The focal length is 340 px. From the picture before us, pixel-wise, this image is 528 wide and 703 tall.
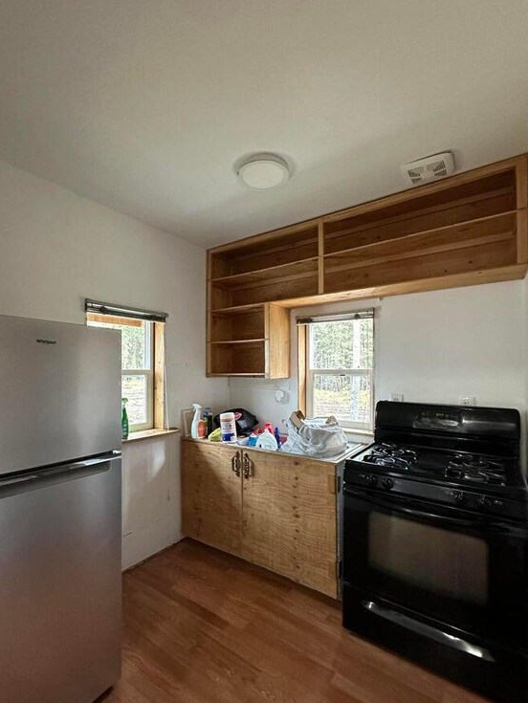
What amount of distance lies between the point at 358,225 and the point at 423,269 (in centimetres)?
61

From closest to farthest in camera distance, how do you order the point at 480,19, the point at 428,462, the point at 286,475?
the point at 480,19
the point at 428,462
the point at 286,475

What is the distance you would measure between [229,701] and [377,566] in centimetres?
92

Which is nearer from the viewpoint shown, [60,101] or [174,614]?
[60,101]

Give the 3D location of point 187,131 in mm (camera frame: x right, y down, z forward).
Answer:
(-354, -990, 1587)

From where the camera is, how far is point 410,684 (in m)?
1.50

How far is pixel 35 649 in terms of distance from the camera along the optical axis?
115cm

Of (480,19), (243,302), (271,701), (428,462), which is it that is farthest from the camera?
(243,302)

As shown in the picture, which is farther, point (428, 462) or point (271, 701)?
point (428, 462)

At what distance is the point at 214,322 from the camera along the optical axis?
3093 mm

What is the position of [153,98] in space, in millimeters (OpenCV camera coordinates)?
(-446, -1004, 1403)

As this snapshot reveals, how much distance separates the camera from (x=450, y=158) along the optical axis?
71.1 inches

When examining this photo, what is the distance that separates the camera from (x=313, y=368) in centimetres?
285

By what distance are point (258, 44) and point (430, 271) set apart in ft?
4.84

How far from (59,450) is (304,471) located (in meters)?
1.43

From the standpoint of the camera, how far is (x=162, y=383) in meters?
2.63

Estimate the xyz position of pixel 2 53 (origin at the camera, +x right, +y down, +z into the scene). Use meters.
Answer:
(-0.90, -1.02, 1.19)

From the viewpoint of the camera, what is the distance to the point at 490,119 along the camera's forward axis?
1565 millimetres

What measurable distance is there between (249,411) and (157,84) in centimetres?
238

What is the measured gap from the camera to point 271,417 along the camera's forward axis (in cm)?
298

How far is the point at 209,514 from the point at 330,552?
1014 millimetres

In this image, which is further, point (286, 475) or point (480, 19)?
point (286, 475)

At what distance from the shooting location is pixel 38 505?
1.19m
